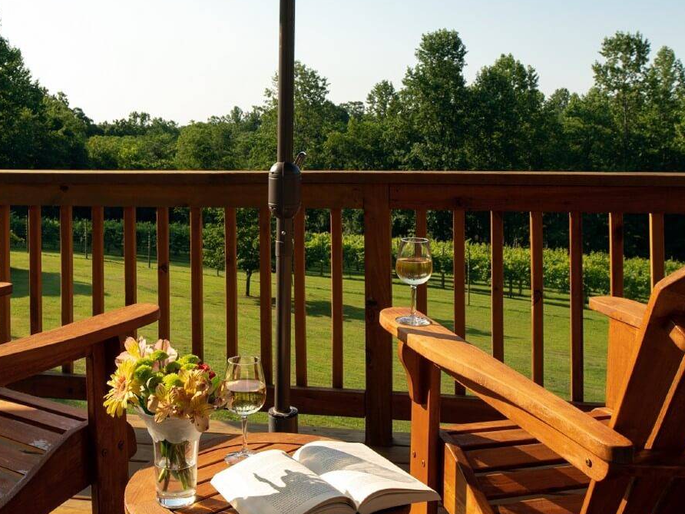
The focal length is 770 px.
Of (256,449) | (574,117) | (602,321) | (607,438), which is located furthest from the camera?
(574,117)

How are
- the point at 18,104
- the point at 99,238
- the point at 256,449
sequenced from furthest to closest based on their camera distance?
the point at 18,104
the point at 99,238
the point at 256,449

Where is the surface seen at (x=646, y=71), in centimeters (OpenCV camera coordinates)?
(1625, -994, 4227)

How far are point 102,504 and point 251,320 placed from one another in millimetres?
13296

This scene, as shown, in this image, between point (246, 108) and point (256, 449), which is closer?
point (256, 449)

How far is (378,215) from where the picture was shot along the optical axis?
2760 millimetres

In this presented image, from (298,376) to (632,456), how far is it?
190cm

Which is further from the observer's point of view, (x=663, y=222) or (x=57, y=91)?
(x=57, y=91)

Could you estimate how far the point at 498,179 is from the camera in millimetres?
2698

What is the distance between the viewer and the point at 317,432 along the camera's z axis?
9.95ft

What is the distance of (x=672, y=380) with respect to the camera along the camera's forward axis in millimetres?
1182

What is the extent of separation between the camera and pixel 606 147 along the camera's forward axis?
38.7m

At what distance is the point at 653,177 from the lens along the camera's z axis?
273 centimetres

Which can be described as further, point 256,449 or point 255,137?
point 255,137

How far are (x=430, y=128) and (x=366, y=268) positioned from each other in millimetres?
39507

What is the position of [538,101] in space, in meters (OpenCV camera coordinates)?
(10.91, -8.73, 43.64)

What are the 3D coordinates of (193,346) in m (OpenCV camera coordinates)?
(-0.55, 0.33, 2.79)

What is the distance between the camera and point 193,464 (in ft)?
4.40

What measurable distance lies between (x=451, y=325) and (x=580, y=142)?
26649mm

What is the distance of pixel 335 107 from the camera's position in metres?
42.0

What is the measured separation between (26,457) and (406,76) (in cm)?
4214

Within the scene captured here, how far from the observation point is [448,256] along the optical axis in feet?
71.0

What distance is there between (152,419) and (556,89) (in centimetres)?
5635
